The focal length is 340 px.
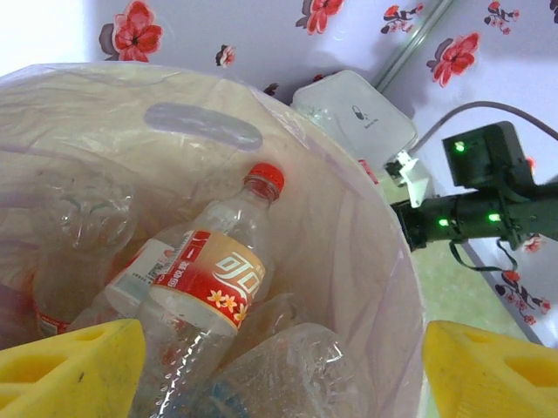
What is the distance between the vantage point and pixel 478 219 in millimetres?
380

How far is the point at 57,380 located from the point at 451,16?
0.89 meters

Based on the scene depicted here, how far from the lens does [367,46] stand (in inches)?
29.50

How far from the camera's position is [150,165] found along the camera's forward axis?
0.26m

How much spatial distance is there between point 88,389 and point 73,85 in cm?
17.0

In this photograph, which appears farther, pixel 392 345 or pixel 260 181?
pixel 260 181

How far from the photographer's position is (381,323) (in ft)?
0.65

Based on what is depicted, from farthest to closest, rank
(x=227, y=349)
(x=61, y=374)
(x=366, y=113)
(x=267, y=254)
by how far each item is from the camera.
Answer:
(x=366, y=113), (x=267, y=254), (x=227, y=349), (x=61, y=374)

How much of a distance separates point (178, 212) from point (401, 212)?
283 millimetres

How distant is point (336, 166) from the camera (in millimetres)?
251

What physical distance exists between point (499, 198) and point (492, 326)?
0.40m

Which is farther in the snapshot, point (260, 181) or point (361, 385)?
point (260, 181)

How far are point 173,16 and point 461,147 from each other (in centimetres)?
44.0

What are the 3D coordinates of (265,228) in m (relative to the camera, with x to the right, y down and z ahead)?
(-0.010, 0.014, 0.249)

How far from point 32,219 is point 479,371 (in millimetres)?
221

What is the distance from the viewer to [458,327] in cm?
7.8

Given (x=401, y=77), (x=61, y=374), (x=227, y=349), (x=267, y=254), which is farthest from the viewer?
(x=401, y=77)

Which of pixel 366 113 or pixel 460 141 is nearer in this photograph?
pixel 460 141

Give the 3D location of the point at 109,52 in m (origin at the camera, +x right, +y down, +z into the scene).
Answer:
(-0.254, -0.233, 0.507)

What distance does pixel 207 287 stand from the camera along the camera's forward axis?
19.8cm

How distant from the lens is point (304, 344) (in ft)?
0.61

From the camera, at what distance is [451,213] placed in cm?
40.6

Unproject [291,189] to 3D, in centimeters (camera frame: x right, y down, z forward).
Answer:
(1.1, -1.6, 28.9)
